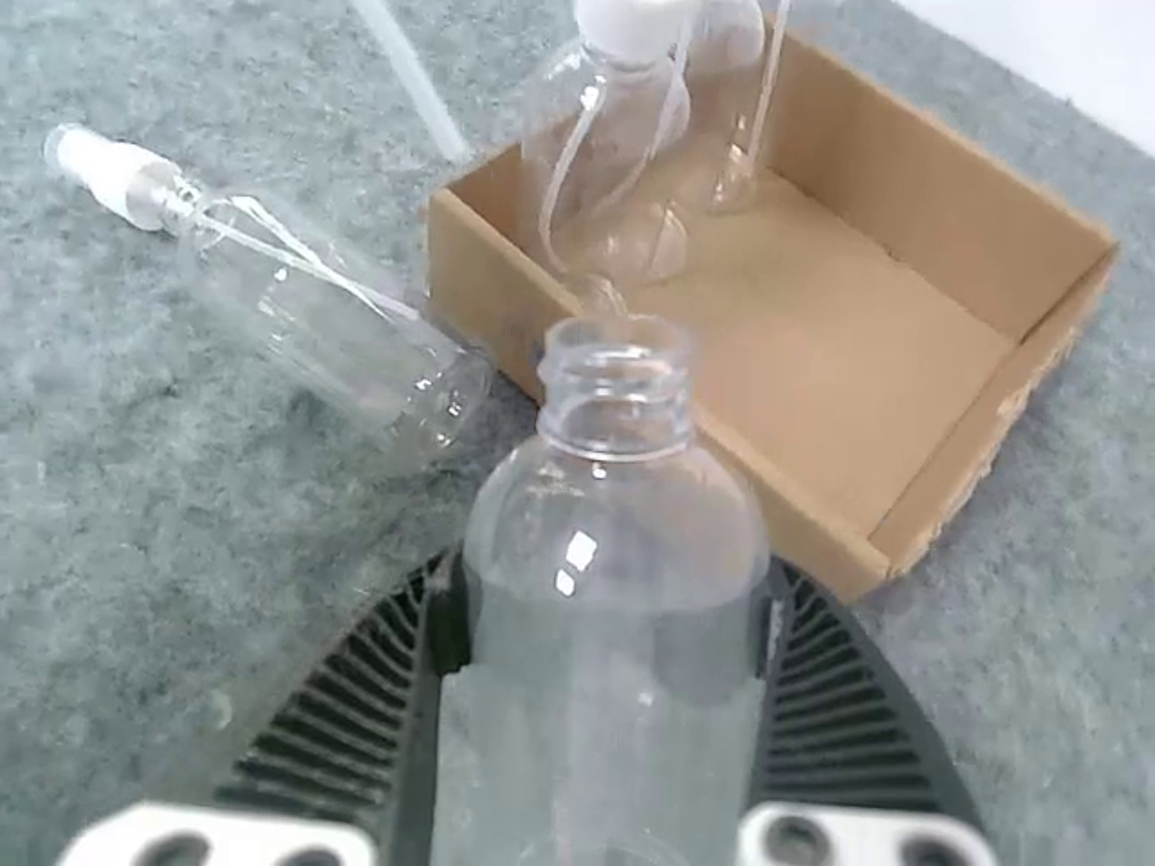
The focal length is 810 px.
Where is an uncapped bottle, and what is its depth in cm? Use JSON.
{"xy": [605, 513], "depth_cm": 11.4}
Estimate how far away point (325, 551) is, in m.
0.227
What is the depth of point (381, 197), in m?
0.294
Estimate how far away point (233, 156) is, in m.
0.294
